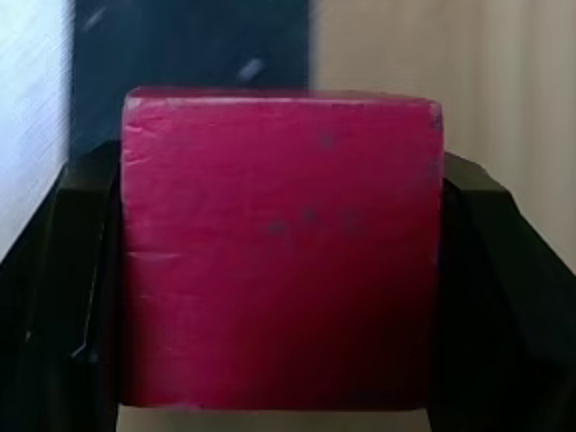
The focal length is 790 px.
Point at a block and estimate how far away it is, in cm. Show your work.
Location: (279, 247)
Edge pixels: (120, 247), (436, 256)
Apparent size = sqrt((436 - 120)^2 + (256 - 247)^2) = 316 px
Real size ≈ 3.9 cm
Depth = focal length * real size / apparent size = 790 * 3.9 / 316 = 9.8 cm
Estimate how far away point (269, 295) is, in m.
0.098
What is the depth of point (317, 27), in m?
0.154
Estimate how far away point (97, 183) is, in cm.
10.4
